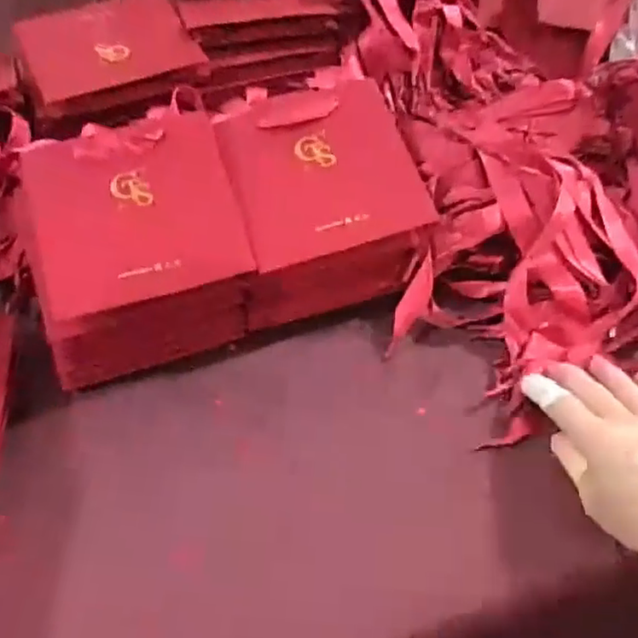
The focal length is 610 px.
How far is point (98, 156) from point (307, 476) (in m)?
0.277

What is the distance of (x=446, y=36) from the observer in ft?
1.924

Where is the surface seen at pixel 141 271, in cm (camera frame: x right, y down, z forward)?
(-12.4, -3.3, 42.8)

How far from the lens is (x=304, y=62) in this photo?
1.835ft

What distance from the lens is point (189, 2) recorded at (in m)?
0.575

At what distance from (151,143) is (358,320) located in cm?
20.8

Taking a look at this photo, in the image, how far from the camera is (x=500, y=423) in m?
0.438

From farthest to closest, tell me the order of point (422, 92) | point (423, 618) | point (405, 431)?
point (422, 92), point (405, 431), point (423, 618)

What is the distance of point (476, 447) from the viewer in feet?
1.429

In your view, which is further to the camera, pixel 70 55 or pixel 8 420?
pixel 70 55

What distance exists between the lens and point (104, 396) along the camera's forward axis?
460mm

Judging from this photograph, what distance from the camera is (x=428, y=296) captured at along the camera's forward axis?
1.554 ft

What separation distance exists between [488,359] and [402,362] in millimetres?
65

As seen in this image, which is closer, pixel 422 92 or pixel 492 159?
pixel 492 159

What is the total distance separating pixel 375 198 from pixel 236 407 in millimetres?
188

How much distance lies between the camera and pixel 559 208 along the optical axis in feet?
1.521

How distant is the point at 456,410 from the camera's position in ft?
1.475

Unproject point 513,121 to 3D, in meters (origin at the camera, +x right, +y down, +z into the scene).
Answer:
(0.185, -0.188, 0.584)

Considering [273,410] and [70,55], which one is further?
[70,55]

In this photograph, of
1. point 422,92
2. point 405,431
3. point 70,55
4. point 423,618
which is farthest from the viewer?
point 422,92

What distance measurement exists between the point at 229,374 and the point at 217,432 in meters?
0.044

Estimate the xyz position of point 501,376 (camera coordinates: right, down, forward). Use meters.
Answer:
(0.135, 0.043, 0.454)

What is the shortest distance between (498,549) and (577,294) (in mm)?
190
